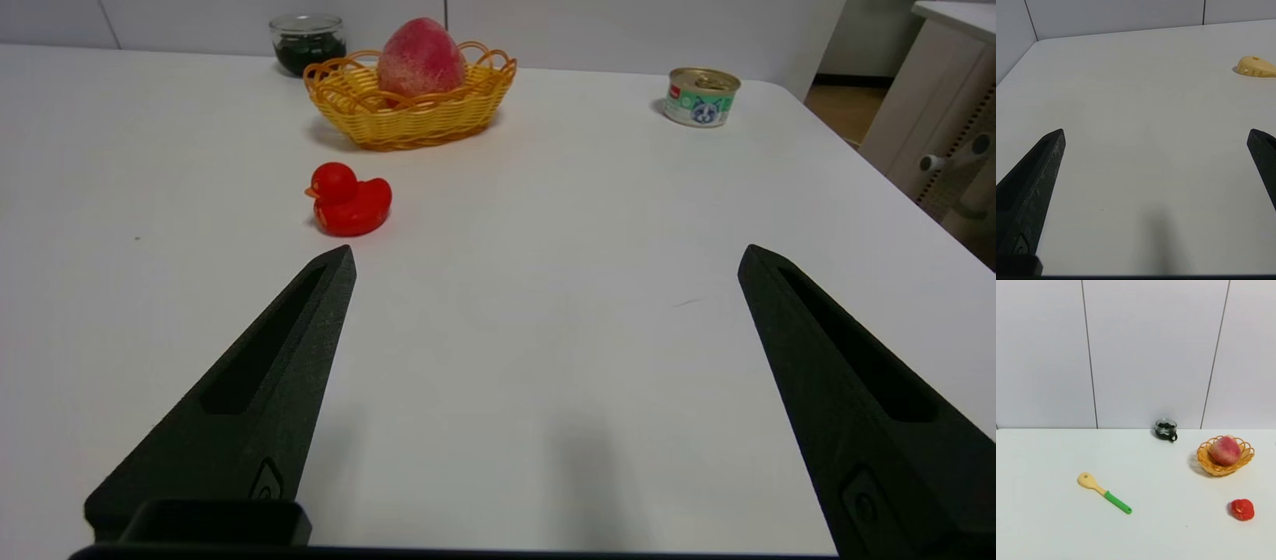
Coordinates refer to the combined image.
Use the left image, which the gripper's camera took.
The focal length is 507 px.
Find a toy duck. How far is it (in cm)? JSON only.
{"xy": [351, 205], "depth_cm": 31.4}
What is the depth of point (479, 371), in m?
0.244
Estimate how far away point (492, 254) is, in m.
0.317
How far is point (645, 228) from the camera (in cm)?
34.5
